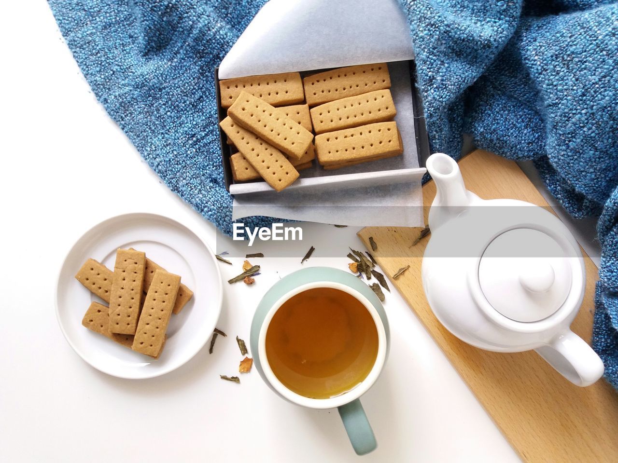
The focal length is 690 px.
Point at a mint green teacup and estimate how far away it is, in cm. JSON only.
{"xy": [351, 396], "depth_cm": 53.2}
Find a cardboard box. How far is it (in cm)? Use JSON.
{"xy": [342, 173], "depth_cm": 64.3}
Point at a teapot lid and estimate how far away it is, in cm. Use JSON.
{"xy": [525, 274], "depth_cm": 47.8}
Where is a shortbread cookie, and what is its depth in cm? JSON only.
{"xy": [156, 313], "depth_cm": 61.3}
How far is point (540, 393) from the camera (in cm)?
60.8
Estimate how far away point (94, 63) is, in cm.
67.0
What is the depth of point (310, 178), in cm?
63.3
